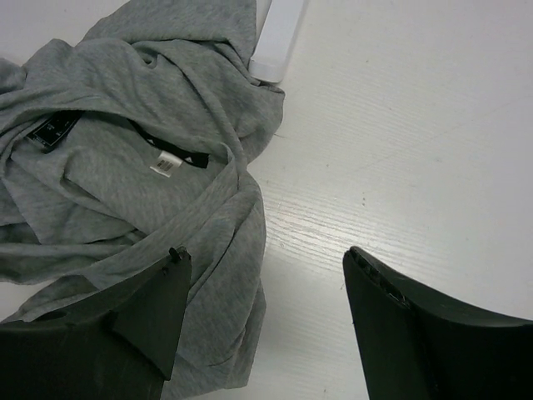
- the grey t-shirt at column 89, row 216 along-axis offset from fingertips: 0.060 meters
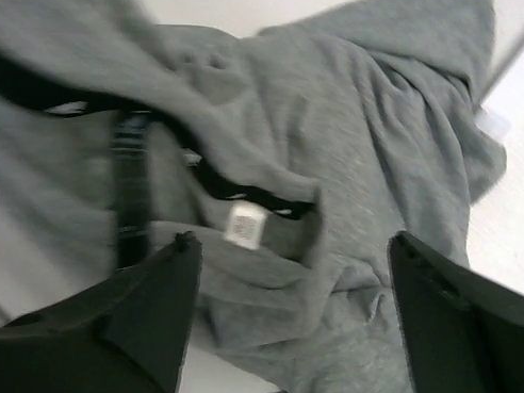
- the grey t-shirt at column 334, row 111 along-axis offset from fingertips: 0.132 meters
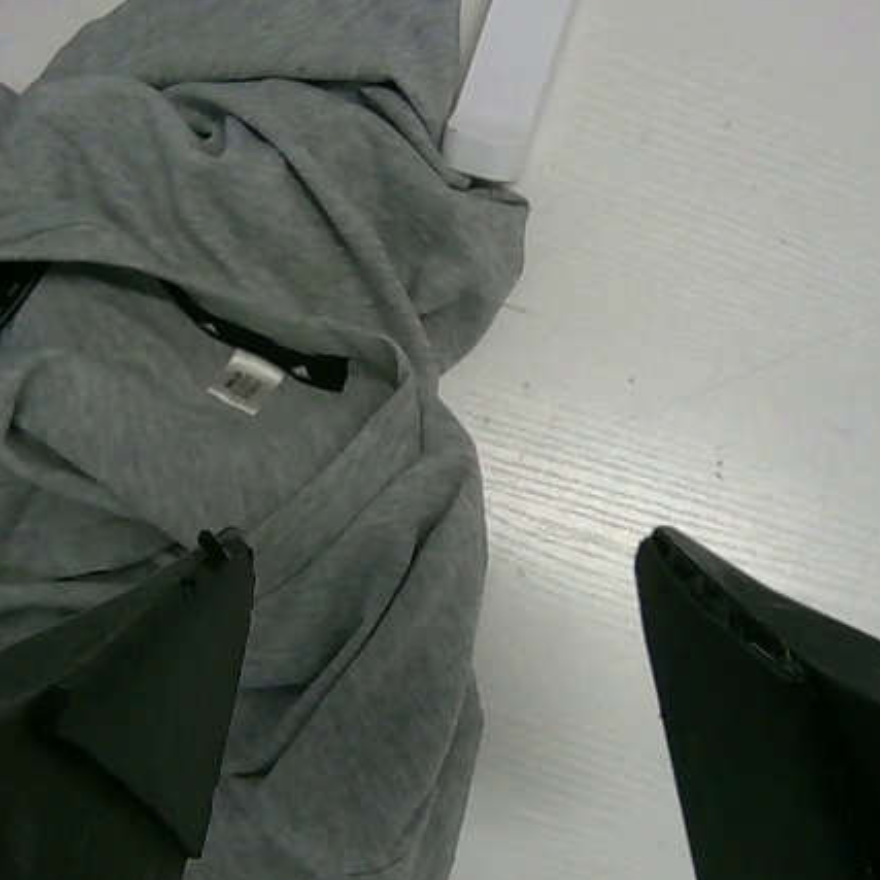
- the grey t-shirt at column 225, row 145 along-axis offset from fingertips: 0.159 meters
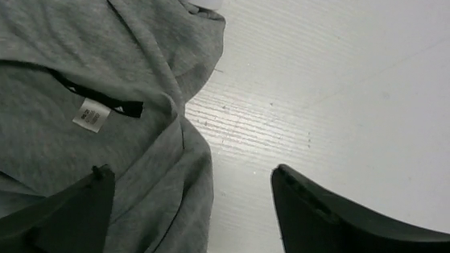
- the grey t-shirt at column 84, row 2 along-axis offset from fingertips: 0.100 meters
